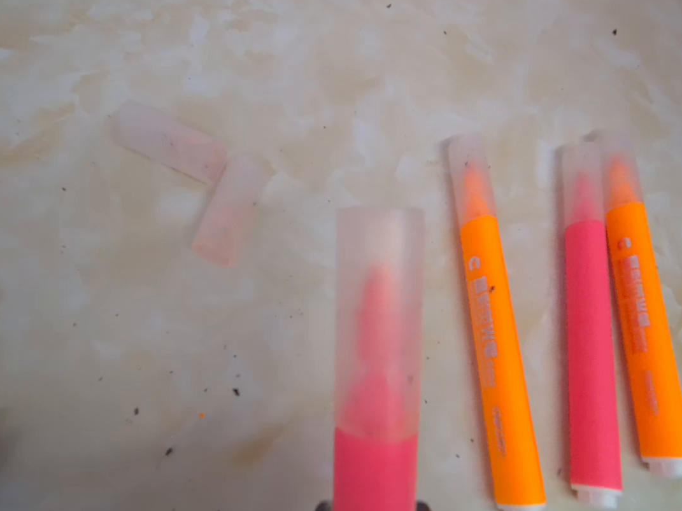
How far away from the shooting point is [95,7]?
19.2cm

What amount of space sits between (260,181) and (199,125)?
33 mm

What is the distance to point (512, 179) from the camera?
0.606ft

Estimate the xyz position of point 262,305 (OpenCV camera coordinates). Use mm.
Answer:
(-27, 17, 152)

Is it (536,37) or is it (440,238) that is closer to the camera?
(440,238)

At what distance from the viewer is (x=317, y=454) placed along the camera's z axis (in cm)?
13.5

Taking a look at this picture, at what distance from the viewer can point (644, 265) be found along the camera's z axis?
0.159 m

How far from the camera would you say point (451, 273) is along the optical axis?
164mm

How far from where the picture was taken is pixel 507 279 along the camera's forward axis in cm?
16.6

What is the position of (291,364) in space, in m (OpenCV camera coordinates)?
(-0.016, 0.035, 0.145)

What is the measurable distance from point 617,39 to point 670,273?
12.7 centimetres

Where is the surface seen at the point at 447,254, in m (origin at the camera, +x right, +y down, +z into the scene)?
(0.042, 0.000, 0.167)

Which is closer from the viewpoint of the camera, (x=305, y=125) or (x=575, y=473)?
(x=575, y=473)

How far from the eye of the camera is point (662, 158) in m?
0.201

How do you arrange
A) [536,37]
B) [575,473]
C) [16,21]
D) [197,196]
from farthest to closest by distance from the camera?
[536,37] > [16,21] > [197,196] > [575,473]

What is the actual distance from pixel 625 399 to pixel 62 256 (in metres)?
0.207

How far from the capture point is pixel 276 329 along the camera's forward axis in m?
0.149

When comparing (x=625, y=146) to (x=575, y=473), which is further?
(x=625, y=146)

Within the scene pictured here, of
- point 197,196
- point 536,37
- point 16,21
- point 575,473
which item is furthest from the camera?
point 536,37

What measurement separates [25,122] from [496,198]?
18.3 centimetres

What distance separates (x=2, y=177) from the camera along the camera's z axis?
0.522 ft

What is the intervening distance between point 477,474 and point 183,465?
3.72 inches

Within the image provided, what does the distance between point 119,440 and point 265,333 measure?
0.170 feet
